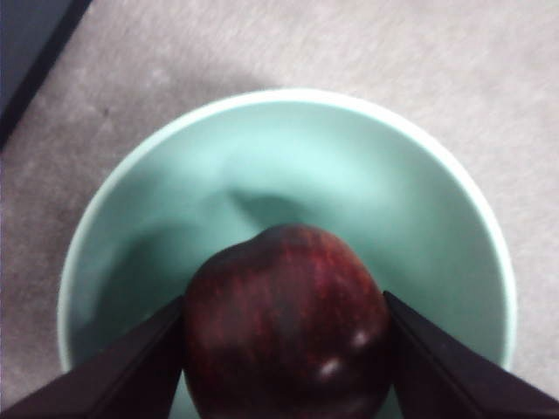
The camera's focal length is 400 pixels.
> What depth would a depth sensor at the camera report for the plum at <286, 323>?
3.7 inches
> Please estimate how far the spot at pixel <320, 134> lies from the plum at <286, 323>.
2.5 inches
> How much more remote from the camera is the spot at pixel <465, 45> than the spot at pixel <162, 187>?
1.9 inches
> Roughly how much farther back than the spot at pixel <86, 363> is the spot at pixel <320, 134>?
1.7 inches
